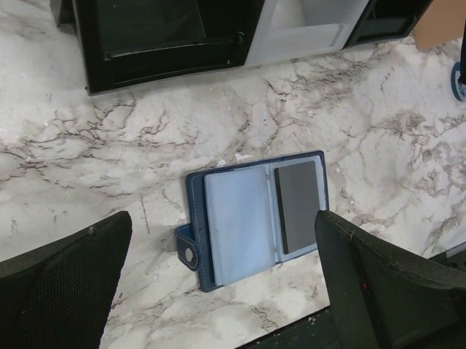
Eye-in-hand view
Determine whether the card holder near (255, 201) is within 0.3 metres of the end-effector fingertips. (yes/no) yes
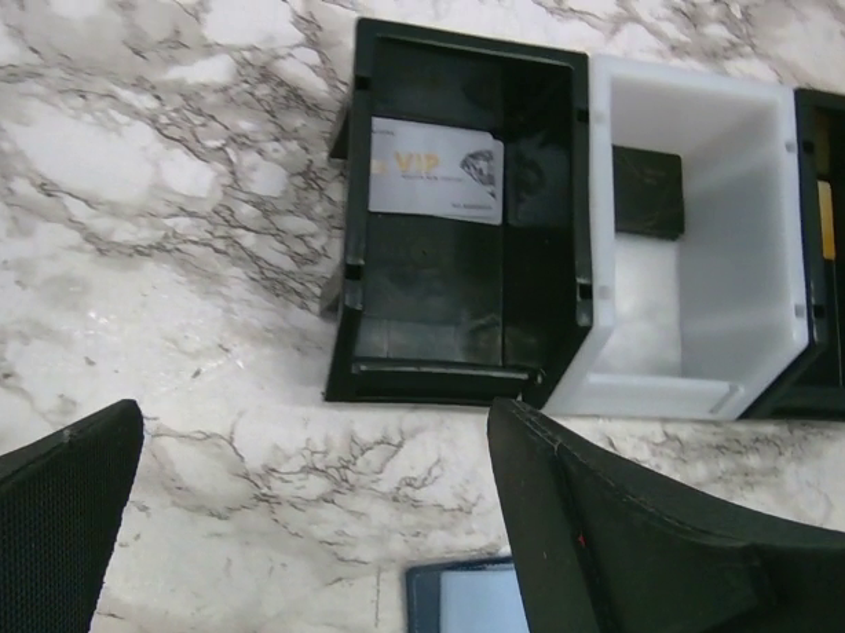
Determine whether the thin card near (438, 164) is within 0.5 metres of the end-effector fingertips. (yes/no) yes
